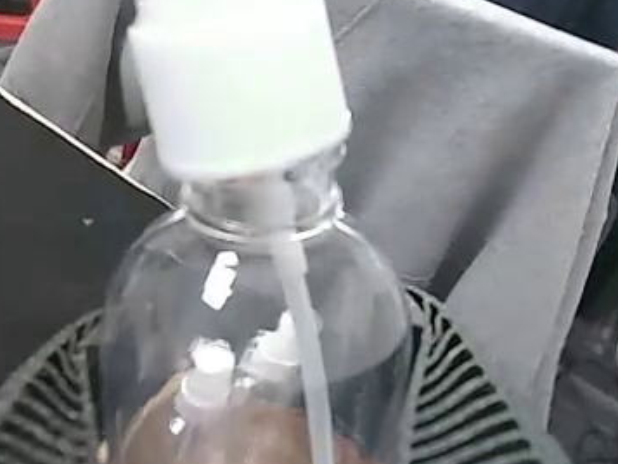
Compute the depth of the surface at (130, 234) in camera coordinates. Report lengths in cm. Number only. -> 55.3
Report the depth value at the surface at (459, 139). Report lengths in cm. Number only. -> 66.1
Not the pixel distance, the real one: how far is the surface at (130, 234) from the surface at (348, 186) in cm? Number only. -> 25.3
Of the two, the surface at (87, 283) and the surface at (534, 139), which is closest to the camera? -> surface at (87, 283)
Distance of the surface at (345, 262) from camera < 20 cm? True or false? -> true
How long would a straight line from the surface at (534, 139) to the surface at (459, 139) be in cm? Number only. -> 6.1
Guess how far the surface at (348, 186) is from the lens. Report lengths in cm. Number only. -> 74.0
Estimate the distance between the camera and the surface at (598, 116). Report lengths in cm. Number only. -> 63.0
